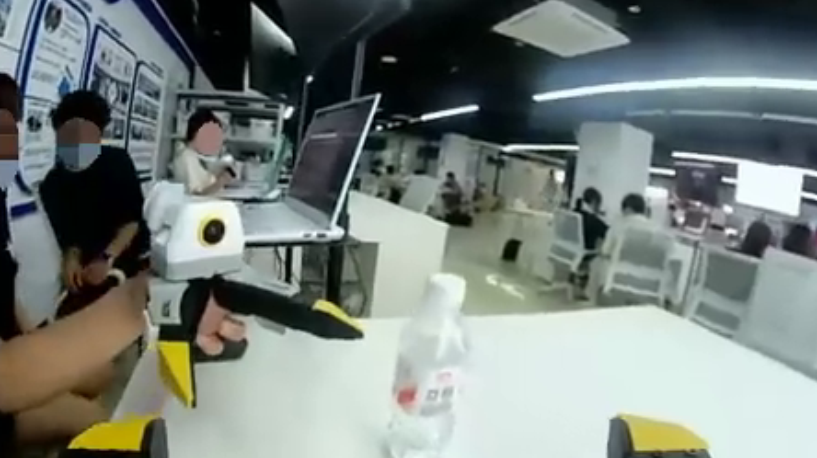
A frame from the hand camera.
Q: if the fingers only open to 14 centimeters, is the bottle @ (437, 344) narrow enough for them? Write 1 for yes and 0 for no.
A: 1
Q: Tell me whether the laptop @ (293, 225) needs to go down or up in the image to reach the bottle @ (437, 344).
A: down
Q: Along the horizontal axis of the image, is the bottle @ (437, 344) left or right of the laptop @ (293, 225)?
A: right
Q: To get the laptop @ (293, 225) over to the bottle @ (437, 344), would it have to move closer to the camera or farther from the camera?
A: closer
